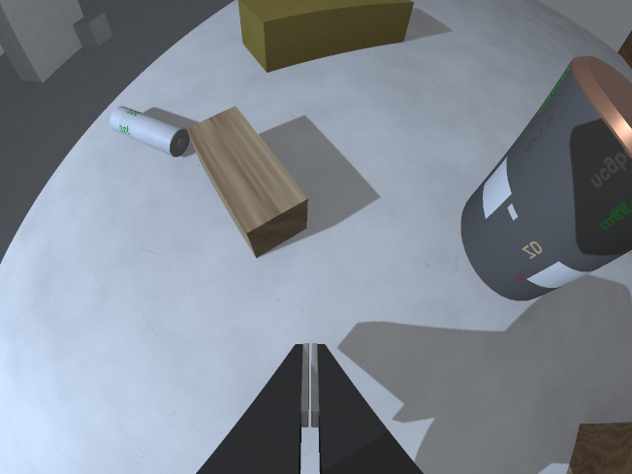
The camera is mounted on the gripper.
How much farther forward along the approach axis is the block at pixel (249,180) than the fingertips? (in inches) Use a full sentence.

In the gripper's forward direction, the gap from the tips to the block at pixel (249,180) measures 1.6 in.

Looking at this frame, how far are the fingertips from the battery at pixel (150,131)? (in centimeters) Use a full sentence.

The battery at pixel (150,131) sits 15.1 cm from the gripper's fingertips.

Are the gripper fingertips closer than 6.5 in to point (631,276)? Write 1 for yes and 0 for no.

0

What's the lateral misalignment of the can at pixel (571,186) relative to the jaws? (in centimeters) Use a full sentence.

I need to move sideways to line up with the can at pixel (571,186), and the move is 8.7 cm to the right.

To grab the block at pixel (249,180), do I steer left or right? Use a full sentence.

Aligning the TCP with the block at pixel (249,180) requires a shift to the left.

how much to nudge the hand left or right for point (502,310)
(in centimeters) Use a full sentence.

The lateral shift required before the jaws line up with point (502,310) is 10.2 cm to the right.

